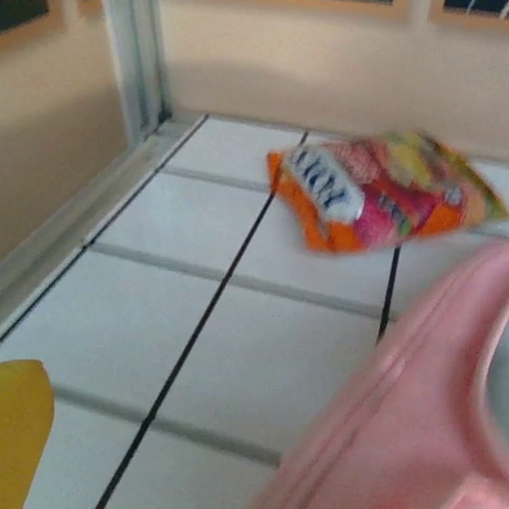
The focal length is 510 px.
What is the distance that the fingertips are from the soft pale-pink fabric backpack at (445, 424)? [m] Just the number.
0.114
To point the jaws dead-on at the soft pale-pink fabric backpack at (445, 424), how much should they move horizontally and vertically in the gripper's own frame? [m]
right 0.053; down 0.081
